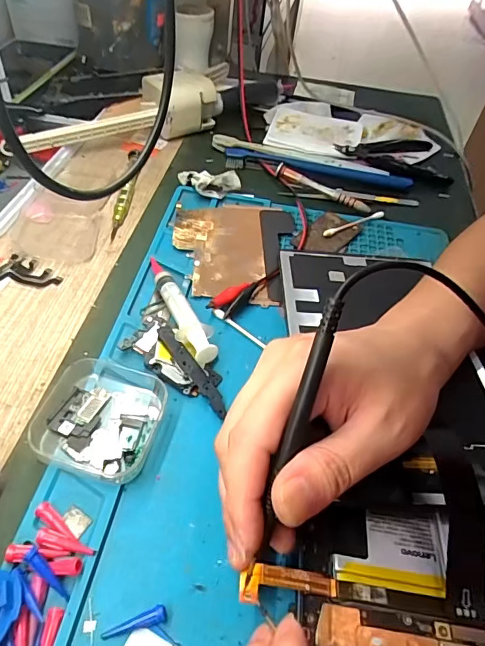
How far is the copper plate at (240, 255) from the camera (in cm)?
36.9
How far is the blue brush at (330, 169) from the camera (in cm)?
46.1
